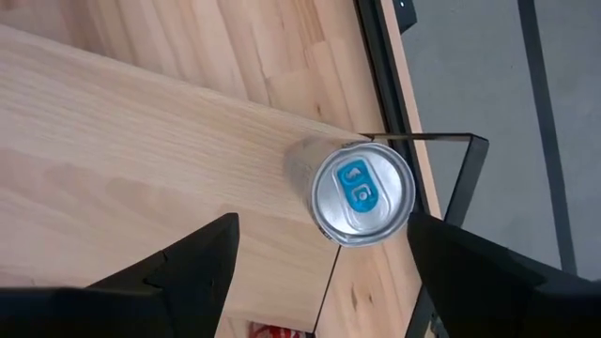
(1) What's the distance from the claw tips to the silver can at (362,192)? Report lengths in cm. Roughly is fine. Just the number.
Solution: 5
